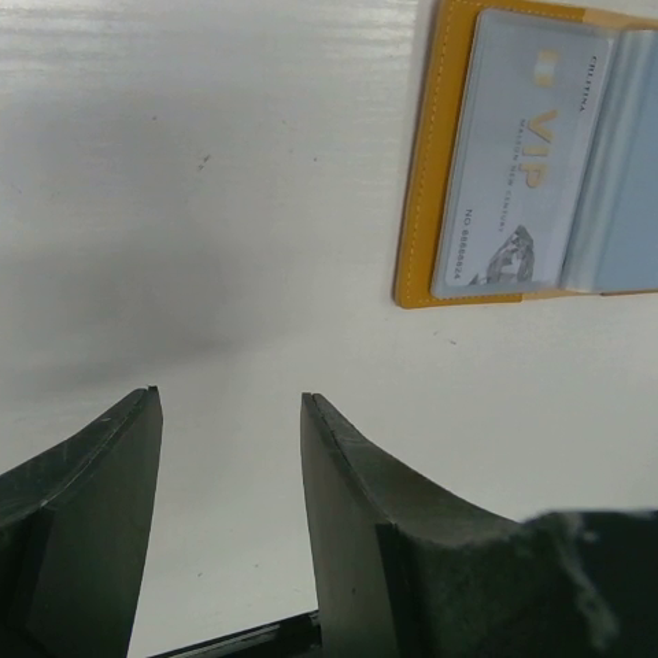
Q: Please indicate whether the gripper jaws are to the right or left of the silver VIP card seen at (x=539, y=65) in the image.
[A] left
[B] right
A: A
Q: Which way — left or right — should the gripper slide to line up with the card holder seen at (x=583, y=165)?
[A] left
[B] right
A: B
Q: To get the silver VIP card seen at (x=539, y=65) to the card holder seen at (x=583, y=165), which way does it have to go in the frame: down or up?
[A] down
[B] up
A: A
